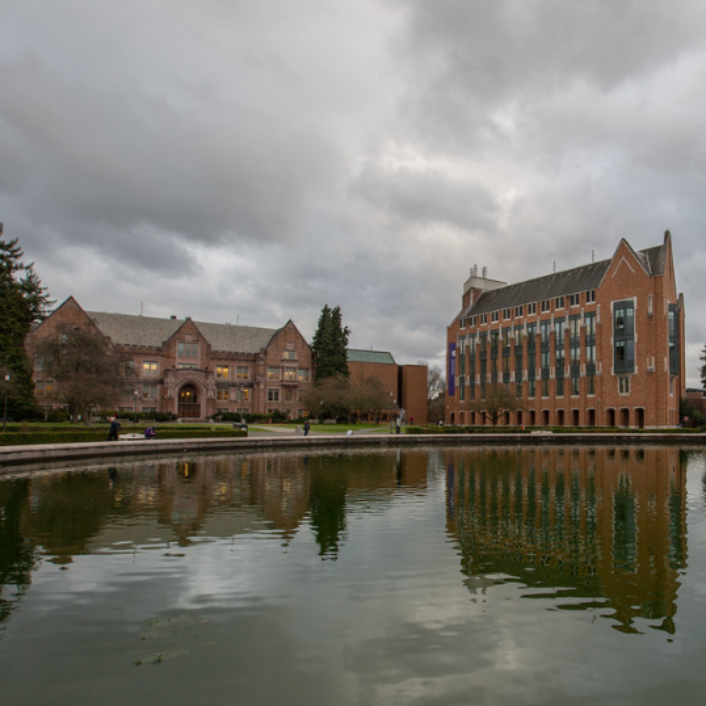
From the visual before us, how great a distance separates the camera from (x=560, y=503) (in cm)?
1760

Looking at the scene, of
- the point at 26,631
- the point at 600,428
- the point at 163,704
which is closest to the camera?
the point at 163,704

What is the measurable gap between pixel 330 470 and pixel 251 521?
1269 cm

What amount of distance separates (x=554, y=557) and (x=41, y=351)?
4793 centimetres

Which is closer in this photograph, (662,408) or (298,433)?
(298,433)

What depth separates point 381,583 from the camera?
31.0ft

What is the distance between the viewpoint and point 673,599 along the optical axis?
8887 mm

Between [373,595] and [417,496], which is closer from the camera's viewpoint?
[373,595]

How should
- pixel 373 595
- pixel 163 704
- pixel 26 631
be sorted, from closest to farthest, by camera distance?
pixel 163 704 → pixel 26 631 → pixel 373 595

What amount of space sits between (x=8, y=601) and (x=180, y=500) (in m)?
9.25

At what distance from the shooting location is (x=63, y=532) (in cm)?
1309

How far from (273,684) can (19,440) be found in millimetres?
32290

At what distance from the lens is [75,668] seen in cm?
637

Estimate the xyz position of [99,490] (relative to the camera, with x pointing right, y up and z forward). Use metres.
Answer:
(-8.60, -4.65, 19.70)

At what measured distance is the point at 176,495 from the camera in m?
18.7

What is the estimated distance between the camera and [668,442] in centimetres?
5109

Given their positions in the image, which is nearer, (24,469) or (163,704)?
(163,704)

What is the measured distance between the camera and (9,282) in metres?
61.1

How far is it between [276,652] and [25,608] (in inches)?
155

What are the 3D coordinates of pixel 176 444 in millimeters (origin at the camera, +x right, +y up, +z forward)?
(-11136, -5767, 36808)

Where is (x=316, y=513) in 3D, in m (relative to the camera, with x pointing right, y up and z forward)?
(-0.97, -4.29, 15.65)

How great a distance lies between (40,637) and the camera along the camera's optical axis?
7190 mm

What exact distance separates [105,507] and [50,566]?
6189mm
